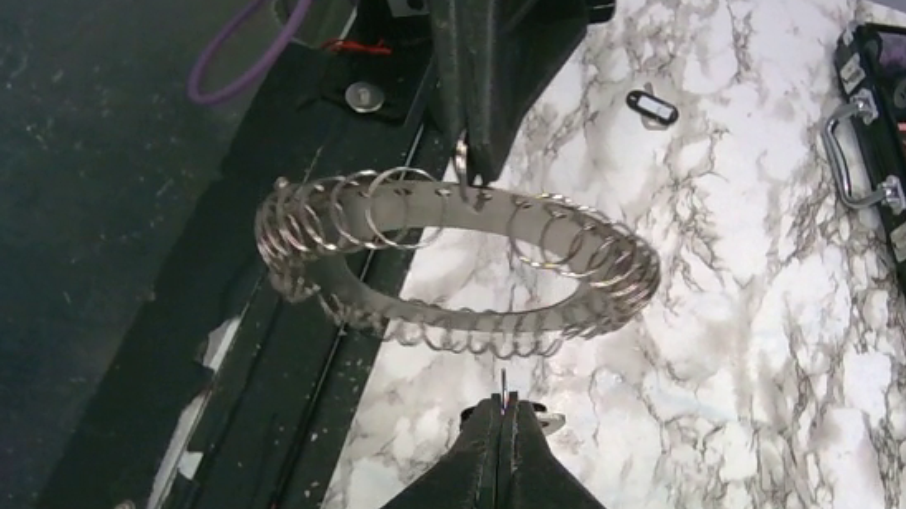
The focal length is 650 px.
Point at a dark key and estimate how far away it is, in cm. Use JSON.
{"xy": [650, 104], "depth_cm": 56.9}
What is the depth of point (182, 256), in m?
0.439
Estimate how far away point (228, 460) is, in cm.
39.7
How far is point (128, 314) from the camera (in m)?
0.418
